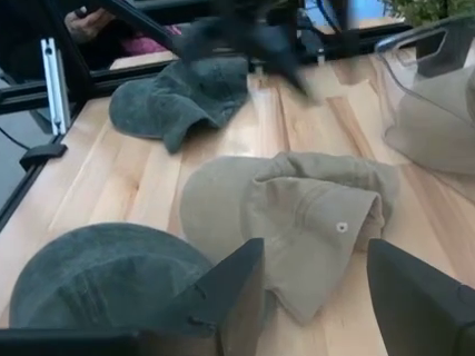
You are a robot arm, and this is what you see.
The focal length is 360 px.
**Could you say whether the tan hat at (308, 200) or the grey hat at (195, 95) is closer to the end effector tips?**
the tan hat

